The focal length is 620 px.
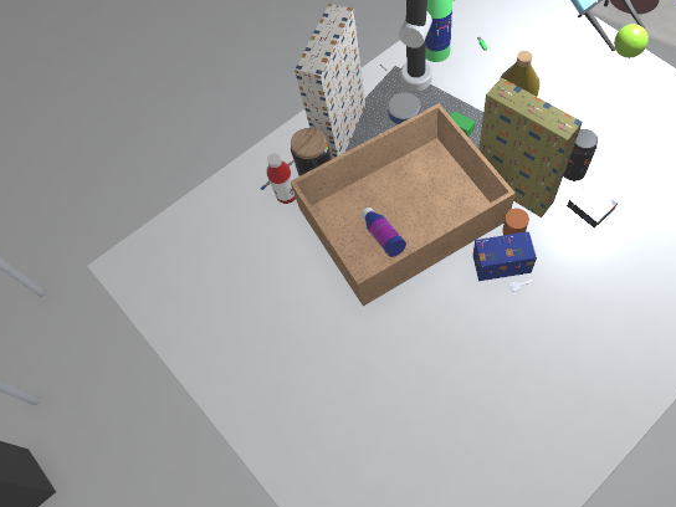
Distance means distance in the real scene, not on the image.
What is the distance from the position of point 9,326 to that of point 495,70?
5.839ft

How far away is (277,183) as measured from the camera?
4.747 ft

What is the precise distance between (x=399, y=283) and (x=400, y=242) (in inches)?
3.64

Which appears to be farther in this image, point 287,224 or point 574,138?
point 287,224

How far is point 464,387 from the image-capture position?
127.0cm

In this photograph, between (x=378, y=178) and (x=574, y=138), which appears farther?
(x=378, y=178)

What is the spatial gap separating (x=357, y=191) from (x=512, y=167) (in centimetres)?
37.9

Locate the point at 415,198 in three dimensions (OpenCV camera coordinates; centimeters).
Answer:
(18.6, -13.3, 148.5)

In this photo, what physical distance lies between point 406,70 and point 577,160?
1.693ft

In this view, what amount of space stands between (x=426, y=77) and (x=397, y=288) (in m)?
0.588

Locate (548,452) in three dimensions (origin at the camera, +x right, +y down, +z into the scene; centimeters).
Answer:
(41.6, 39.5, 119.0)

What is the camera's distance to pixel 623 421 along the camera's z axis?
3.923ft

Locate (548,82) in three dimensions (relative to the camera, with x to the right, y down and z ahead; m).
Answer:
(0.555, -0.453, 1.599)

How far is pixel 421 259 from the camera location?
4.402 ft

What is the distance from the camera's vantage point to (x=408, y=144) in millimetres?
1514

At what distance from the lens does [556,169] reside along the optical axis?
4.096ft

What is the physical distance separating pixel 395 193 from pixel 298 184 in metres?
0.241

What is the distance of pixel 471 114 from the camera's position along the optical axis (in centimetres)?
158.0

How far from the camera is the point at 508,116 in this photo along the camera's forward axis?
122.8cm

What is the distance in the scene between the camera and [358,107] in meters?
1.579
